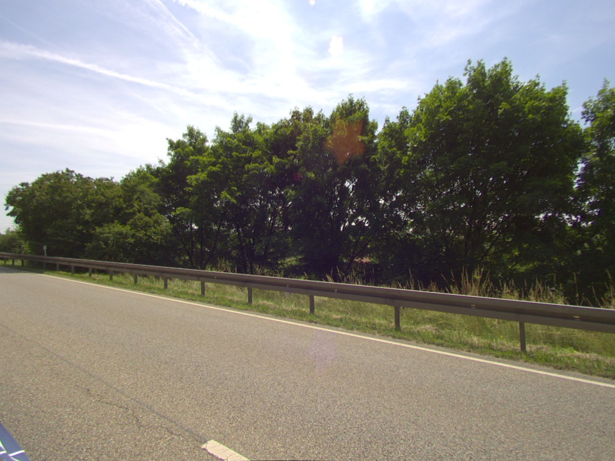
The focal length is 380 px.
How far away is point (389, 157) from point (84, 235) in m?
16.4

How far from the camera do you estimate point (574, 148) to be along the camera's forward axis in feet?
45.8

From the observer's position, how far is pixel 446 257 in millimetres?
16504

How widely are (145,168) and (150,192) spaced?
517 centimetres

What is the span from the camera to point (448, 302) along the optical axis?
55.7 ft

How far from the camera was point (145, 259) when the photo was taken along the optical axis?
20.8 metres

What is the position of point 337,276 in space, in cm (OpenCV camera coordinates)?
(156, 231, 2020)

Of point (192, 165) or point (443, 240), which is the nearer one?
point (443, 240)

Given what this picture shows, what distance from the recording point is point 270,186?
2313 centimetres

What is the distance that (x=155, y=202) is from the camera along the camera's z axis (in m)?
23.7

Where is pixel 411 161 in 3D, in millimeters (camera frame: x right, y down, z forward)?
(4874, -3119, 18192)

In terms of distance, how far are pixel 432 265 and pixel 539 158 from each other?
5550 mm

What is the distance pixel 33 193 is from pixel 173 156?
9.16 meters

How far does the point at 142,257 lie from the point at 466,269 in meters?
16.2

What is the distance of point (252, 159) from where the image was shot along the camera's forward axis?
2353 centimetres

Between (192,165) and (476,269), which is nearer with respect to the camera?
(476,269)

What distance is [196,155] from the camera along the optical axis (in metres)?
28.5

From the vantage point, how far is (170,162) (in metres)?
30.3

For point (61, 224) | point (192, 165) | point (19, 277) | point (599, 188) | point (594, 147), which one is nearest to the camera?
point (594, 147)

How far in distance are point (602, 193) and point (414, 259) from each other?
729 centimetres

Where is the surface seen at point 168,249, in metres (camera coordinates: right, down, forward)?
(-8.13, 1.06, 22.01)

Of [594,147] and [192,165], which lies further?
[192,165]

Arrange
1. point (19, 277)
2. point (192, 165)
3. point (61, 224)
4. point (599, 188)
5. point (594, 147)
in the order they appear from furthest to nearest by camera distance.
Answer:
point (192, 165), point (61, 224), point (19, 277), point (599, 188), point (594, 147)
